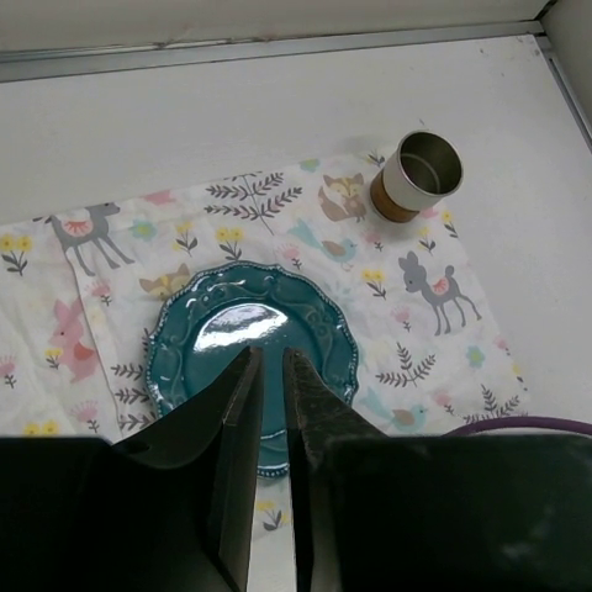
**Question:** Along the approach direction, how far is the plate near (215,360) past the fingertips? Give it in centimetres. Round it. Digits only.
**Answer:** 16

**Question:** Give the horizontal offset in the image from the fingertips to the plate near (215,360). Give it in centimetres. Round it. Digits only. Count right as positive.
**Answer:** -6

